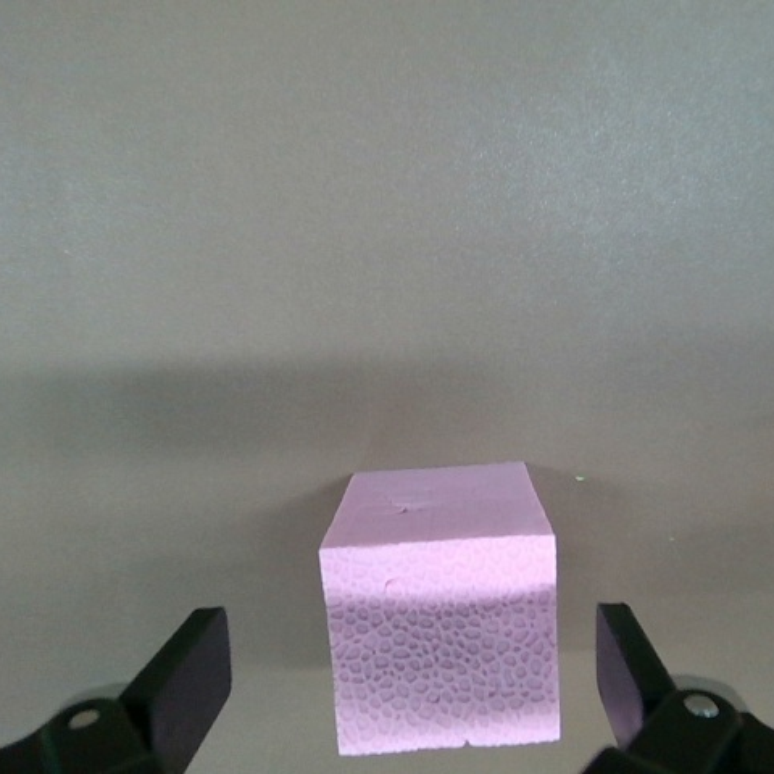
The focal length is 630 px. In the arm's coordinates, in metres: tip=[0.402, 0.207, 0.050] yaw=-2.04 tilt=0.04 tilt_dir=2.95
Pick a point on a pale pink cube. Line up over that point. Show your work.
Pale pink cube: at (442, 605)
Going straight down, the gripper lands at: (412, 616)
Offset right in the image: about 0.007 m
Offset up in the image: about 0.006 m
Image right, in the arm's axes = (cos(yaw), sin(yaw)) = (cos(-2.04), sin(-2.04)) = (-0.452, -0.892)
Image up, in the arm's axes = (-sin(yaw), cos(yaw)) = (0.892, -0.452)
Move = offset right * image right + offset up * image up = 0.007 * (-0.452, -0.892) + 0.006 * (0.892, -0.452) = (0.002, -0.009) m
Goal = tip + move = (0.402, 0.207) + (0.002, -0.009) = (0.404, 0.198) m
Length of the move = sqrt(0.002^2 + (-0.009)^2) = 0.009 m
Lined up before the move (within 0.02 m)? 0.009 < 0.02, so yes
